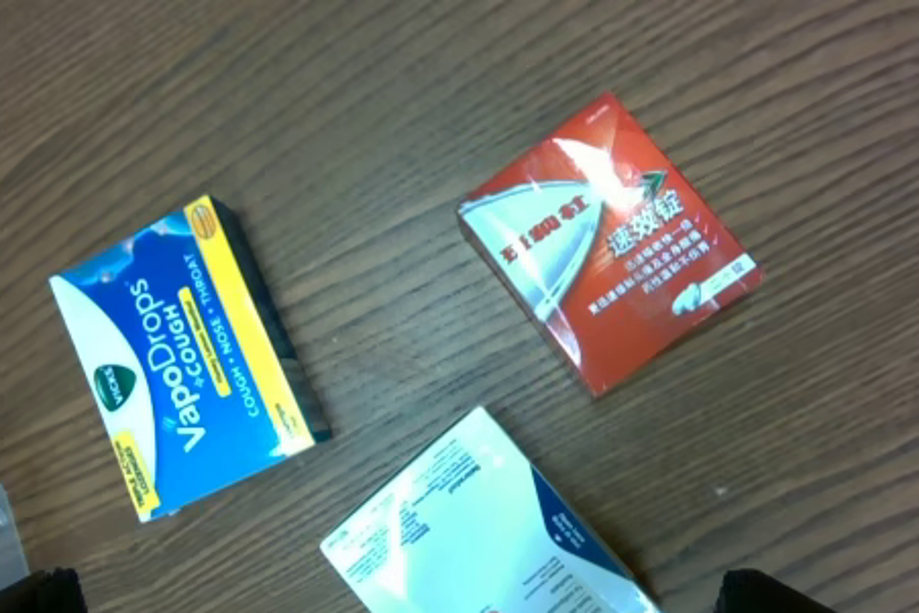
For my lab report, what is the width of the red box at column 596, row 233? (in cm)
about 7.1 centimeters
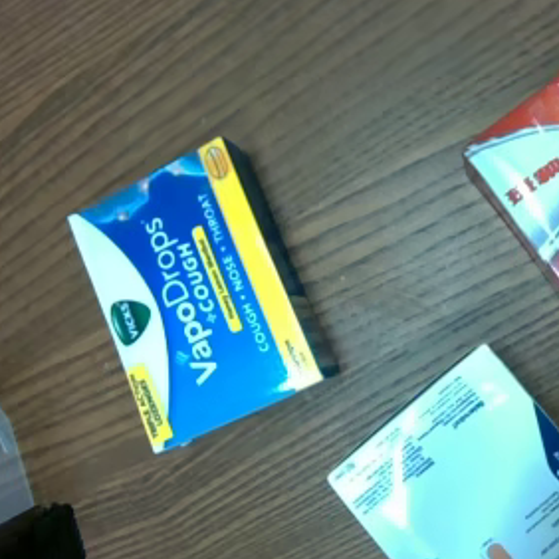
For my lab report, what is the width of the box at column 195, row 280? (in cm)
about 8.1 centimeters
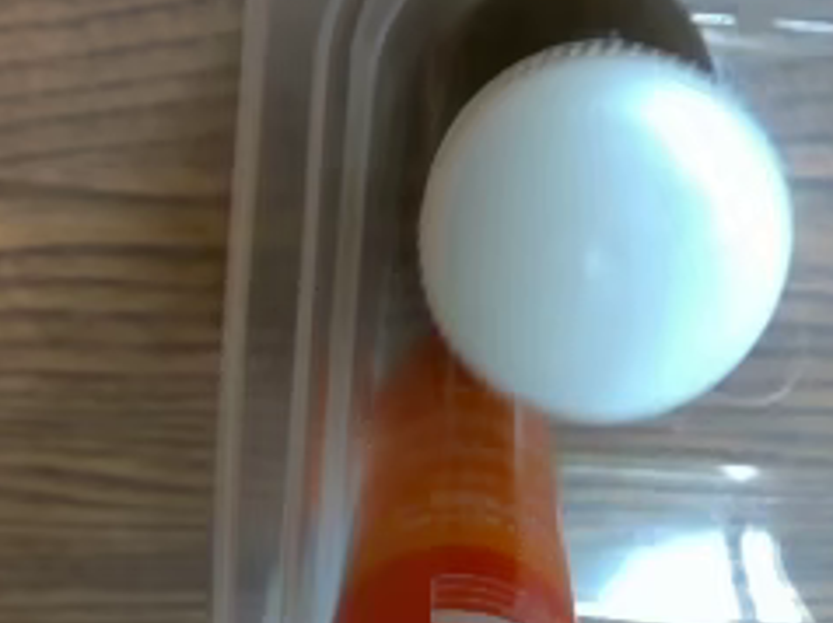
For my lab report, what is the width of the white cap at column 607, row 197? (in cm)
about 2.9 centimeters
